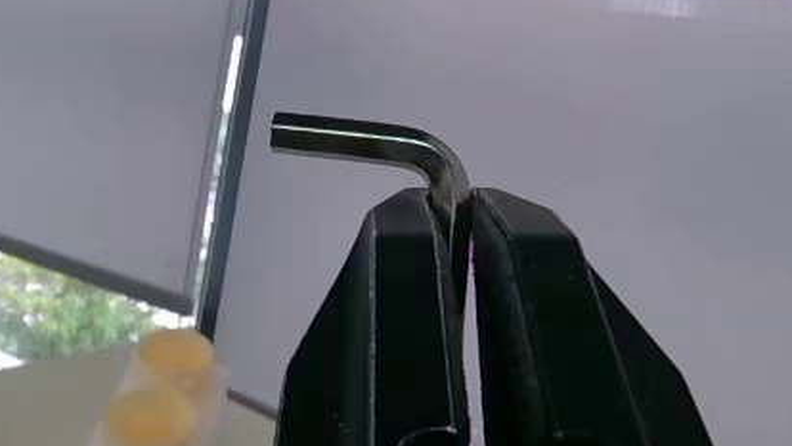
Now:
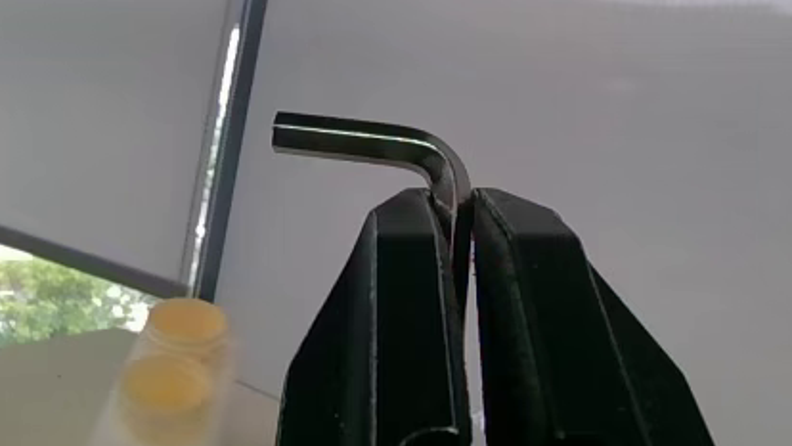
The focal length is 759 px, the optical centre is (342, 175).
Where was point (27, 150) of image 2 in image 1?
[35, 159]
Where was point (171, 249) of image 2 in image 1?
[175, 261]
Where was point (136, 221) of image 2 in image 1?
[143, 230]
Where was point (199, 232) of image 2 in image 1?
[204, 243]
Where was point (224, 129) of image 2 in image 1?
[228, 138]
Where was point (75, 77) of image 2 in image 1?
[80, 86]
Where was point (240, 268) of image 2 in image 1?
[246, 278]
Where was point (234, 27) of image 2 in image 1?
[236, 35]
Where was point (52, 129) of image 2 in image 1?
[59, 138]
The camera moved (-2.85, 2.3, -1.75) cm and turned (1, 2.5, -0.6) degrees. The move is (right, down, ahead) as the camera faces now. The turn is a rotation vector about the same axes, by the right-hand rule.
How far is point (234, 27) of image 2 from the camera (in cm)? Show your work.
Match in image 1: (236, 35)
Lens distortion: small
Without the rotation = (236, 35) rotated by (-1, -2.5, 0.6) degrees = (204, 46)
Disparity in x = 204 - 234 = -30 px
Pixels from centre = 204 - 342 = -138 px
Depth = (focal length * move right - pixels from centre * move ahead) / disparity = (759 * (-2.85) - (-138) * (-1.75)) / (-30) = (-2163.15 - 241.5) / (-30) = -2404.65 / (-30) = 80.2 cm
